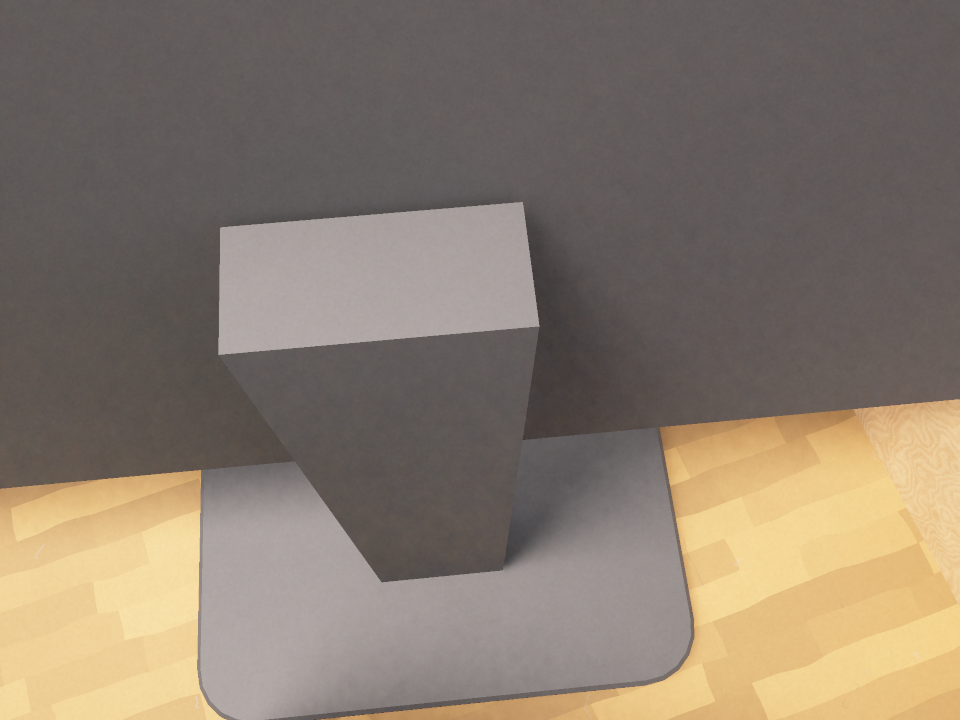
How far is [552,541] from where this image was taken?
0.409 metres

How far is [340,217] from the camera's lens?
6.39 inches

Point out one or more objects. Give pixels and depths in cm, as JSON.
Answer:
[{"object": "monitor", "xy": [409, 305], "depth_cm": 15.6}]

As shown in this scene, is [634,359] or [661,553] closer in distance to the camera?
[634,359]

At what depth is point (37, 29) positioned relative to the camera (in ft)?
0.380

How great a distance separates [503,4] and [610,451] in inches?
12.77

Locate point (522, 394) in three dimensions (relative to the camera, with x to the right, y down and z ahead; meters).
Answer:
(0.009, 0.007, 0.186)

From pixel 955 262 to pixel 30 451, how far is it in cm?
26.0

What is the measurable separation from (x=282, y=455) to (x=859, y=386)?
191 millimetres

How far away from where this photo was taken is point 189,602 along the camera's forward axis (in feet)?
1.342

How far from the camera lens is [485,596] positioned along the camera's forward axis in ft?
1.313

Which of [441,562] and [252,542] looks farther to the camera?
[252,542]

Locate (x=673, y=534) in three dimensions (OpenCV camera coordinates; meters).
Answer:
(0.089, 0.080, 0.411)

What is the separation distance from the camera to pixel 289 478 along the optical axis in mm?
421

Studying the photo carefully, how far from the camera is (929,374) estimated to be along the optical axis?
0.286 metres

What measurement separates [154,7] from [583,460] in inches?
13.20

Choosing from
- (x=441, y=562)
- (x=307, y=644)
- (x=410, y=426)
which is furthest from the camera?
(x=307, y=644)

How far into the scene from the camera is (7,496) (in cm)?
42.8
